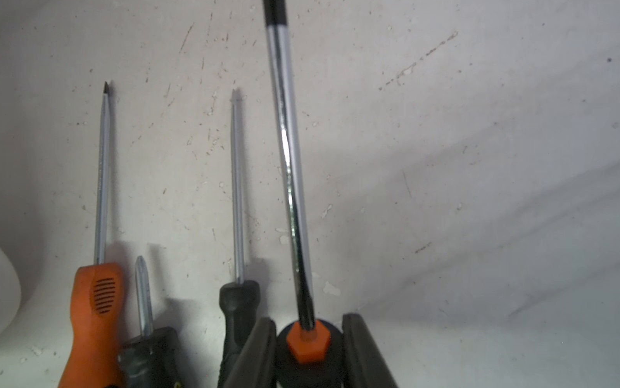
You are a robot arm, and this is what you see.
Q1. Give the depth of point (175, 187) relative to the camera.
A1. The estimated depth of point (175, 187) from the camera is 15.4 centimetres.

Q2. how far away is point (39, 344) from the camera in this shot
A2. The camera is separated from point (39, 344) by 15.5 centimetres.

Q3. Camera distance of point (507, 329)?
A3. The camera sees point (507, 329) at a depth of 13.9 centimetres.

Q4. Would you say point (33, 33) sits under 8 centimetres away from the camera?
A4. no

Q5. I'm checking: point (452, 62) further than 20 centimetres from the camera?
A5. no

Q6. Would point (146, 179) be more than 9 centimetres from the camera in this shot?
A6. yes

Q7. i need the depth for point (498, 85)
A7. From where the picture was taken, point (498, 85) is about 14.5 centimetres away.

